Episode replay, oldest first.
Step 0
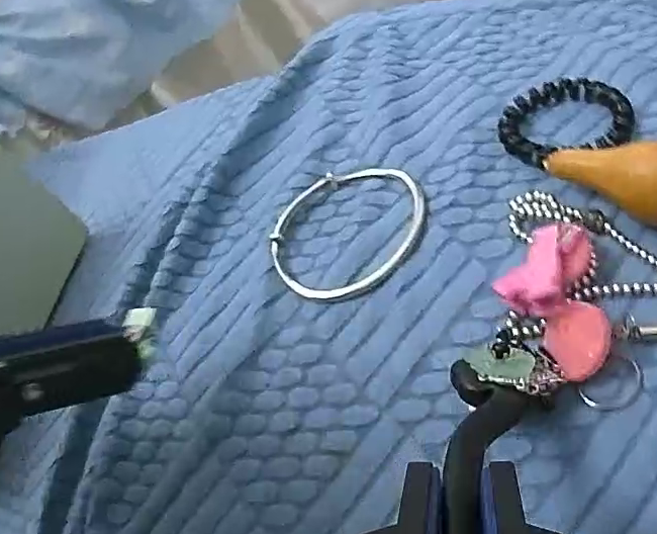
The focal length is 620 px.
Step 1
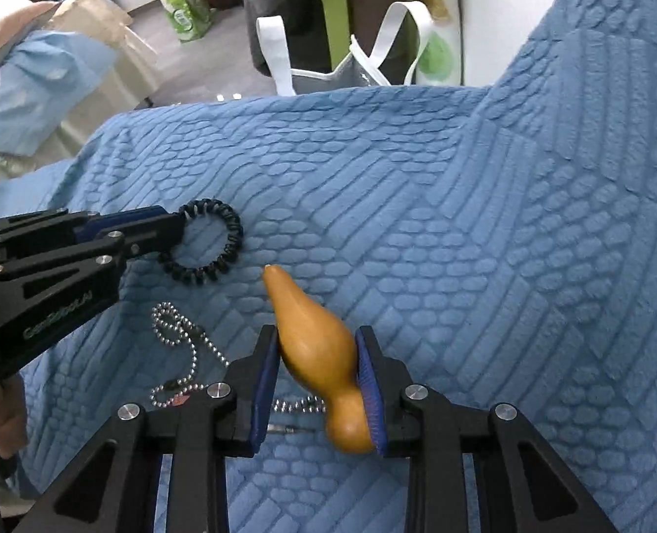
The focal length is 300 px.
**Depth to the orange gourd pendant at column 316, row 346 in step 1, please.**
Looking through the camera, the orange gourd pendant at column 316, row 346 in step 1 is about 104 mm away.

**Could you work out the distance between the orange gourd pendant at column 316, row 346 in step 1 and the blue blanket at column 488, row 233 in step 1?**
The vector from the orange gourd pendant at column 316, row 346 in step 1 to the blue blanket at column 488, row 233 in step 1 has a length of 107 mm.

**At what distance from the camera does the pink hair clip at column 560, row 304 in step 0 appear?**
From where the picture was taken, the pink hair clip at column 560, row 304 in step 0 is about 181 mm away.

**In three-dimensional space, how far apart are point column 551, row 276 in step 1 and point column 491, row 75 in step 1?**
Measured point to point, point column 551, row 276 in step 1 and point column 491, row 75 in step 1 are 431 mm apart.

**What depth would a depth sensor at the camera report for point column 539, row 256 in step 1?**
The camera sees point column 539, row 256 in step 1 at a depth of 114 mm.

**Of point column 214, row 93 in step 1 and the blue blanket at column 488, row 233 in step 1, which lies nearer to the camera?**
Comparing point column 214, row 93 in step 1 with the blue blanket at column 488, row 233 in step 1, the nearer to the camera is the blue blanket at column 488, row 233 in step 1.

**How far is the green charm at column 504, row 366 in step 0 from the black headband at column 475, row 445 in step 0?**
A string stretched from the green charm at column 504, row 366 in step 0 to the black headband at column 475, row 445 in step 0 would measure 57 mm.

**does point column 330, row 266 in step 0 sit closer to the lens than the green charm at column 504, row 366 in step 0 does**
No

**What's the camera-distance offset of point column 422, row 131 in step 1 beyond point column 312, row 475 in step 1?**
How much farther point column 422, row 131 in step 1 is than point column 312, row 475 in step 1 from the camera: 54 mm.

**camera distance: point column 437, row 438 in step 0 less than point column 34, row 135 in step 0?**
Yes

